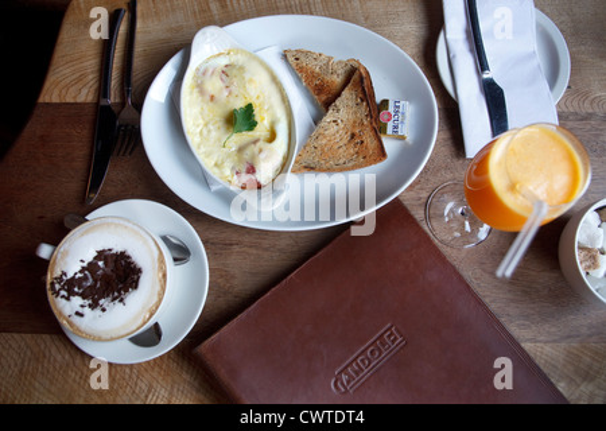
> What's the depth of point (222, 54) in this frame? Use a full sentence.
Point (222, 54) lies at roughly 58.0 centimetres from the camera.
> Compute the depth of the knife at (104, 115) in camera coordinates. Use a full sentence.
The camera is separated from the knife at (104, 115) by 59.8 centimetres.
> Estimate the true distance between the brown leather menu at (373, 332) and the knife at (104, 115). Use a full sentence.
The real-world distance between the brown leather menu at (373, 332) and the knife at (104, 115) is approximately 36.0 centimetres.
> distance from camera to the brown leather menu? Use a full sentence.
The estimated depth of the brown leather menu from the camera is 57.1 centimetres.
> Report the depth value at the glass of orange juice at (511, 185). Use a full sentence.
The camera sees the glass of orange juice at (511, 185) at a depth of 50.5 centimetres.
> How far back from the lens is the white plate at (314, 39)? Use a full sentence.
Along the camera's viewing axis, the white plate at (314, 39) is 60.9 centimetres out.
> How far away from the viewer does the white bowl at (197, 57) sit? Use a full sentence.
The estimated depth of the white bowl at (197, 57) from the camera is 57.3 centimetres.
